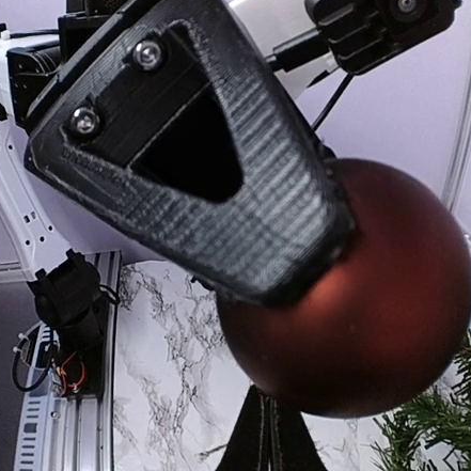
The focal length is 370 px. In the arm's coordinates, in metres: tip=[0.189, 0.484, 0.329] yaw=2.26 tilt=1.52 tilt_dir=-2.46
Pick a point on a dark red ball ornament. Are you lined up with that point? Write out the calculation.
Dark red ball ornament: at (381, 300)
Going straight down, the gripper lands at: (269, 398)
Gap right in the image ≈ 0.012 m
Gap up in the image ≈ -0.023 m, ignoring height (the point only appears above the landing spot because of the viewpoint)
Image right, in the arm's axes = (cos(yaw), sin(yaw)) = (cos(2.26), sin(2.26)) = (-0.636, 0.772)
Image up, in the arm's axes = (-sin(yaw), cos(yaw)) = (-0.772, -0.636)
Move = gap right × image right + gap up × image up = 0.012 × (-0.636, 0.772) + (-0.023) × (-0.772, -0.636) = (0.010, 0.024) m
New position = tip + move = (0.189, 0.484) + (0.010, 0.024) = (0.199, 0.508) m
Length of the move = √(0.010² + 0.024²) = 0.026 m
Lined up (within 0.02 m)? 0.026 ≥ 0.02, so no
